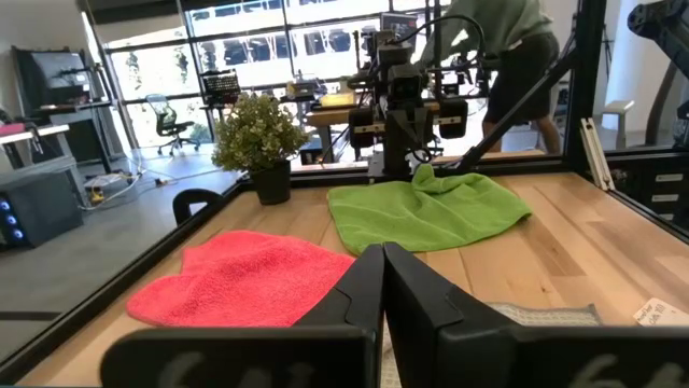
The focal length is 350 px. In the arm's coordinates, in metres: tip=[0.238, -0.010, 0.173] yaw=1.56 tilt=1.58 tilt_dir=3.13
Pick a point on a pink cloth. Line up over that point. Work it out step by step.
Pink cloth: pixel (256, 278)
Spot straight below the gripper: below the picture
Offset right in the picture: about -0.141 m
Offset up in the picture: about 0.288 m
Picture right, in the arm's axes = (cos(yaw), sin(yaw)) = (cos(1.56), sin(1.56)) = (0.011, 1.000)
Picture up, in the arm's axes = (-sin(yaw), cos(yaw)) = (-1.000, 0.011)
Move = offset right * picture right + offset up * picture up = -0.141 * (0.011, 1.000) + 0.288 * (-1.000, 0.011) = (-0.290, -0.138) m
Target = tip + move = (0.238, -0.010) + (-0.290, -0.138) = (-0.052, -0.148) m
Length of the move = sqrt((-0.290)^2 + (-0.138)^2) = 0.321 m
Lined up already (within 0.02 m)? 0.321 >= 0.02, so no
